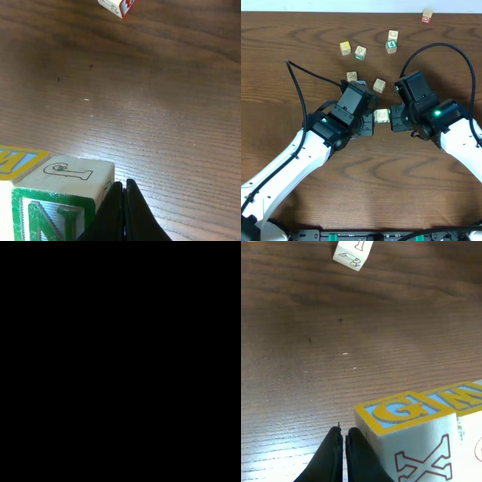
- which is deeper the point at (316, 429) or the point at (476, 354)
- the point at (476, 354)
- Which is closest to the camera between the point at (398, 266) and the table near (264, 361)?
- the table near (264, 361)
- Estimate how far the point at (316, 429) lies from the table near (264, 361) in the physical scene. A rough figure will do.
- 0.08 m
